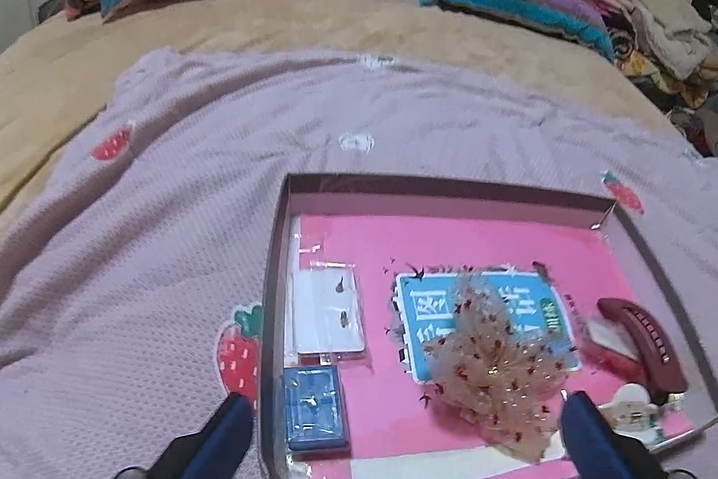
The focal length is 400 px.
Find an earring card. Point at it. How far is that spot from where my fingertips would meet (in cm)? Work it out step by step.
Where the fingertips would meet: at (403, 395), depth ≈ 13.1 cm
Earring card: at (331, 308), depth ≈ 24.3 cm
Ahead = object depth - fingertip depth = 24.3 - 13.1 = 11.2 cm
Right of the fingertips ≈ -4.5 cm
Down from the fingertips ≈ -2.4 cm
Total distance = √(ahead² + right² + down²) = √(11.2² + (-4.5)² + (-2.4)²) = 12.3 cm
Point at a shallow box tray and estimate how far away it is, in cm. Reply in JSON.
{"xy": [443, 187], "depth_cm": 31.0}
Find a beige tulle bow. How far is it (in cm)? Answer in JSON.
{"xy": [493, 370], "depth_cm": 22.0}
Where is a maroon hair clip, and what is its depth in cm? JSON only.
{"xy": [642, 335], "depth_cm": 25.1}
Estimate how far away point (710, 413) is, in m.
0.227
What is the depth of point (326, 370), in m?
0.203
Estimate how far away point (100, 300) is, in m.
0.216
